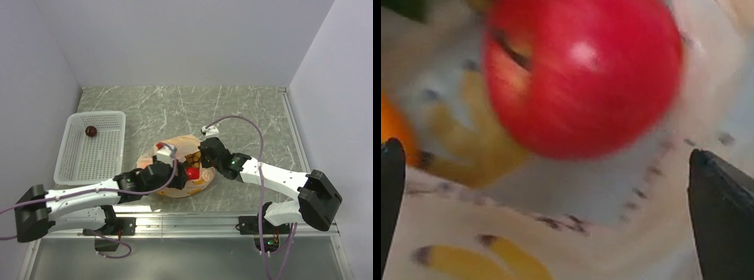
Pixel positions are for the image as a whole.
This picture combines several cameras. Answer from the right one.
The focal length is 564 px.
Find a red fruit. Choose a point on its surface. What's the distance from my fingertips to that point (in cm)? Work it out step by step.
Where the fingertips would meet: at (544, 159), depth ≈ 14.9 cm
Red fruit: at (582, 59), depth ≈ 19.8 cm
Forward = object depth - fingertip depth = 19.8 - 14.9 = 4.9 cm
Right of the fingertips ≈ 1.1 cm
Down from the fingertips ≈ -2.9 cm
Total distance = √(forward² + right² + down²) = √(4.9² + 1.1² + (-2.9)²) = 5.8 cm
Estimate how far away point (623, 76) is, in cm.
20.0
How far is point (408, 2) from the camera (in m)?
0.248
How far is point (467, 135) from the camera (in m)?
0.252
